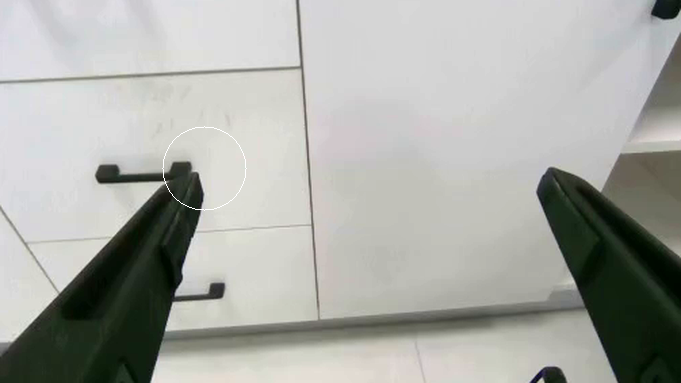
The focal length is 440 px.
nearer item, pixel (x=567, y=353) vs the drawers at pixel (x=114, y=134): the drawers at pixel (x=114, y=134)
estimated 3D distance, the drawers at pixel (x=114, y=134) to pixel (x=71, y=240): 0.187 meters
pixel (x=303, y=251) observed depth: 0.619 meters
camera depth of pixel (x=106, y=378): 0.073 meters
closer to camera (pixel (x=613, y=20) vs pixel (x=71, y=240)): pixel (x=613, y=20)
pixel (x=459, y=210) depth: 0.597 meters
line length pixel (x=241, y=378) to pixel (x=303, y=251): 0.297 meters
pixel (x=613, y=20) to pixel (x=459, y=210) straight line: 0.271 meters
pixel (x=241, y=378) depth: 0.749 meters
